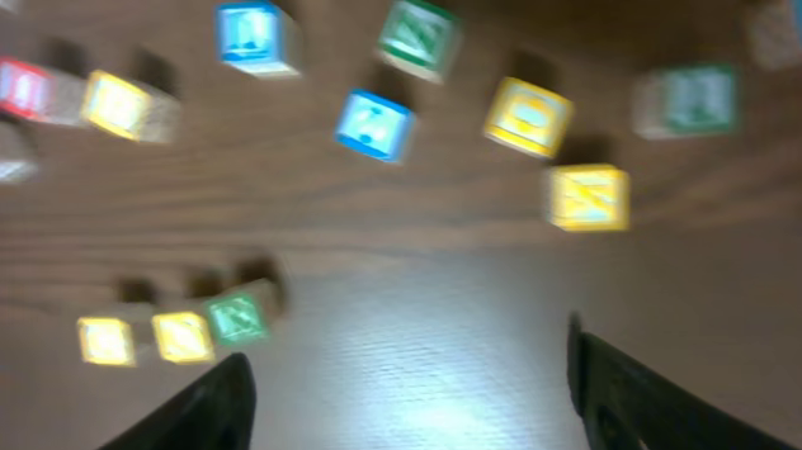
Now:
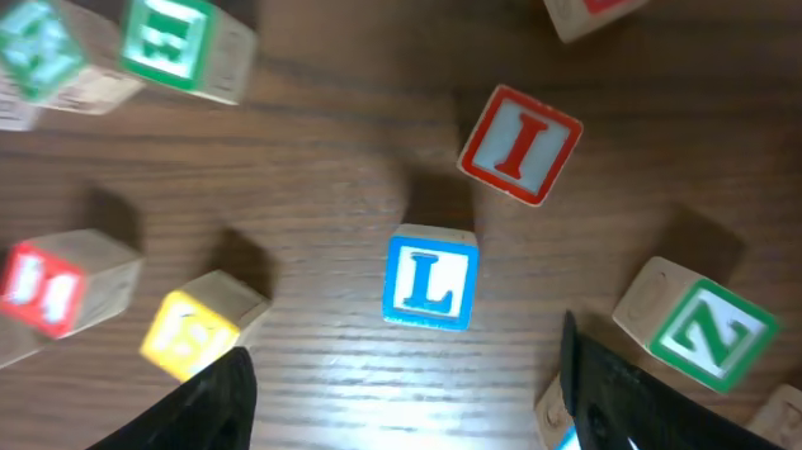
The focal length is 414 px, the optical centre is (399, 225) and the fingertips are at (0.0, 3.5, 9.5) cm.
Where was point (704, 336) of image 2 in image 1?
[414, 32]
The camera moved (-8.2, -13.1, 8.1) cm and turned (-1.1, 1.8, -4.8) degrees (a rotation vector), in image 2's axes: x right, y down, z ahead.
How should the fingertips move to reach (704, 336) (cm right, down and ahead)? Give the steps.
Same point in image 1: (414, 32)
Lens distortion: small
Without the rotation = (414, 32) rotated by (1.1, -1.8, 4.8) degrees = (418, 24)
Shift in y = 24 - 336 = -312 px
Pixels from centre = 24 - 225 = -201 px
Depth = (focal length * move down - pixels from centre * move ahead) / shift = (414 * (-13.1) - (-201) * 8.1) / (-312) = (-5423.4 - (-1628.1)) / (-312) = -3795.3 / (-312) = 12.2 cm
Right of the camera: about 9.2 cm
Down from the camera: about 3.3 cm
From the fingertips = (right, down, depth) - fingertips = (9.2, 3.3, 12.2) - (0.0, 3.5, 9.5) = (9.2, -0.2, 2.7) cm
Is that point where the fingertips would close? no
